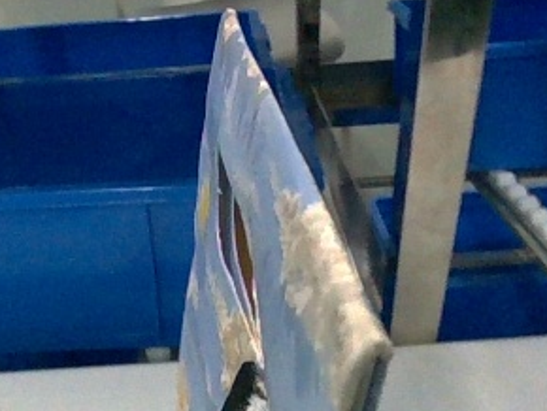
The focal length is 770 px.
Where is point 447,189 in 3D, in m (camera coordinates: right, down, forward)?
(0.114, -0.010, 0.517)

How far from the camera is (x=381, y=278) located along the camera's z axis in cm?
72.5

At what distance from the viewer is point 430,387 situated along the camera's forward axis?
59.2cm

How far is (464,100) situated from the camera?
475mm

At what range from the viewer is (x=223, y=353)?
13.0cm

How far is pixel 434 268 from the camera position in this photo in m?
0.562

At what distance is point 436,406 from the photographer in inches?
22.78

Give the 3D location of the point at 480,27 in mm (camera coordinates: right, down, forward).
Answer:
(116, -101, 445)

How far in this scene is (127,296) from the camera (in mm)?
647

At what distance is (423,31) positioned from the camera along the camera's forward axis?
44.5 cm

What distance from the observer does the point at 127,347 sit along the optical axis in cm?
69.2

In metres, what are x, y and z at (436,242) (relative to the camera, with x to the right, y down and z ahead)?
(0.113, 0.026, 0.545)
